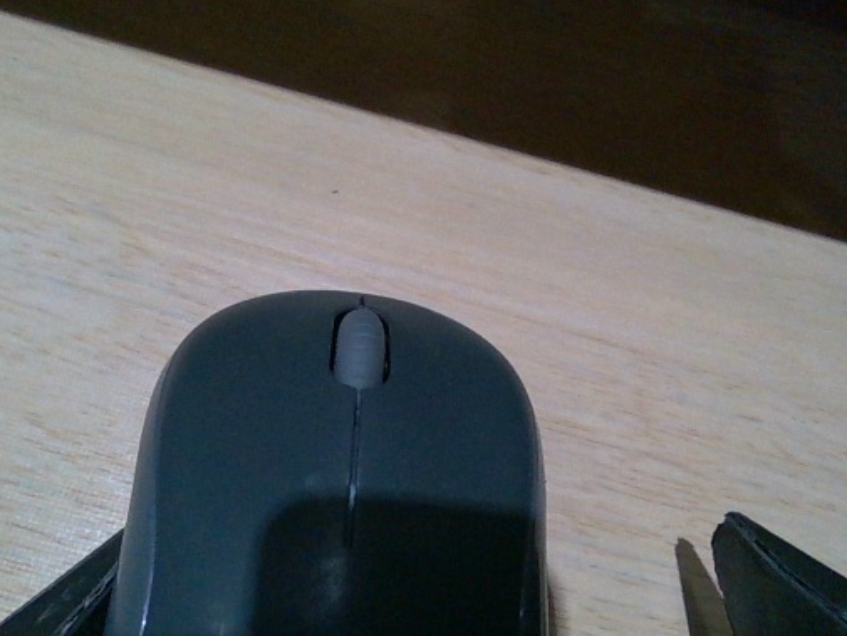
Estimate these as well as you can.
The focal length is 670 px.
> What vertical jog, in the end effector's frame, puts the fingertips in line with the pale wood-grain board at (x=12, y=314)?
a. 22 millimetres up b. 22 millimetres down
a.
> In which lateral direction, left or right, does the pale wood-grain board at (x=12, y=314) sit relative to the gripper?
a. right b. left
b.
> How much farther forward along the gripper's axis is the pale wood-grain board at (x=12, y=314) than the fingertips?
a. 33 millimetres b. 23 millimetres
a.
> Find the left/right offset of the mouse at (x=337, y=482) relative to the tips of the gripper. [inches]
0.5 inches to the left
